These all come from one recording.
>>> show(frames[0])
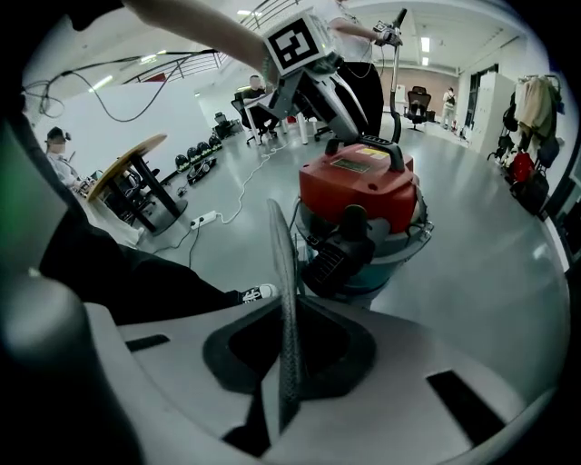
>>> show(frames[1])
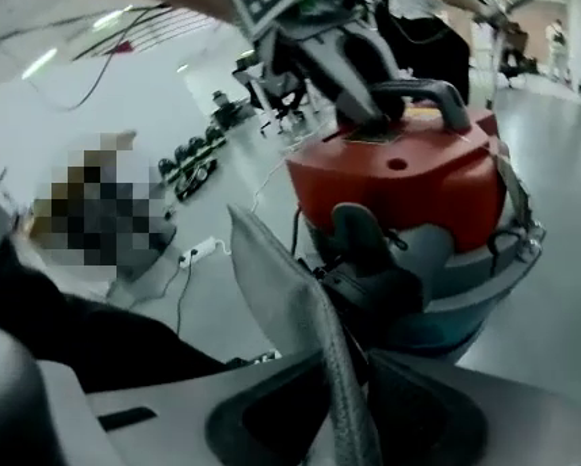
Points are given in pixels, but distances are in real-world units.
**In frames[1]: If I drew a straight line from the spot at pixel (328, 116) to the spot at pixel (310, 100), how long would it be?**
approx. 675 millimeters

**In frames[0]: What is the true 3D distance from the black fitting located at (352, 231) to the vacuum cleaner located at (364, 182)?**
approx. 73 millimeters

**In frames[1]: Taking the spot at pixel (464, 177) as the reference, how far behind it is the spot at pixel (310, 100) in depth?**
approx. 2648 millimeters

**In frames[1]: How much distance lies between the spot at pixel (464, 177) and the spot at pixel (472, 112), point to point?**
approx. 139 millimeters

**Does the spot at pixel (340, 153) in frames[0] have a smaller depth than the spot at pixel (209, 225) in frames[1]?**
yes

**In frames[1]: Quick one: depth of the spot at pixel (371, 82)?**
approx. 184 millimeters

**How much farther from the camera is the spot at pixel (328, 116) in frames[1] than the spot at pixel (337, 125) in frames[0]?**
2148 millimeters

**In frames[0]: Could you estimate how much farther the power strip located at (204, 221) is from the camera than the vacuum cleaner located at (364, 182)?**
approx. 803 millimeters

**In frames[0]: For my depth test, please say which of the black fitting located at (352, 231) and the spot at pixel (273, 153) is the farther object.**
the spot at pixel (273, 153)

